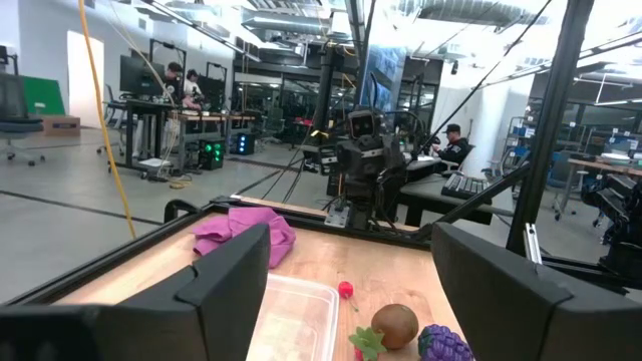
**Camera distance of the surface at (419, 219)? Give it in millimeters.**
1108 mm.

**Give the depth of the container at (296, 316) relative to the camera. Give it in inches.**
17.3 in.

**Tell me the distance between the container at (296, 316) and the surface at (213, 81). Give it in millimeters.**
4771 mm.

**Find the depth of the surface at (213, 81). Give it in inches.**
182.8 in.

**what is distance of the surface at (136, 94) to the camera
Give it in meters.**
3.890 m.

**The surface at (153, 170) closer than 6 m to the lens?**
Yes.

